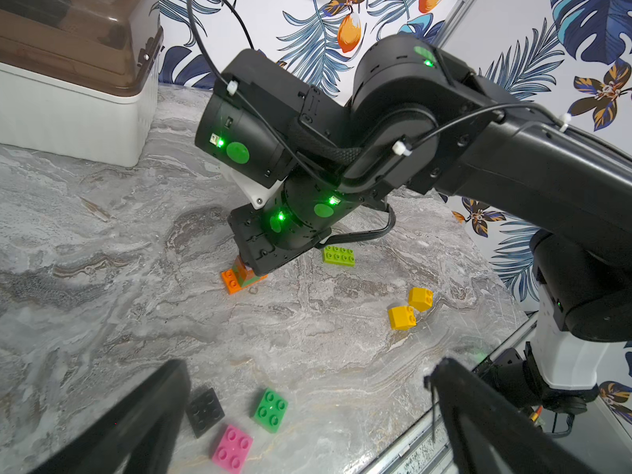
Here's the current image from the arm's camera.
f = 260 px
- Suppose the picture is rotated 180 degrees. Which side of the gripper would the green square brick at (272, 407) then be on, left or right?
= right
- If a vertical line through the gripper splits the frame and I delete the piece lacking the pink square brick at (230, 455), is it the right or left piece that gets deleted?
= right
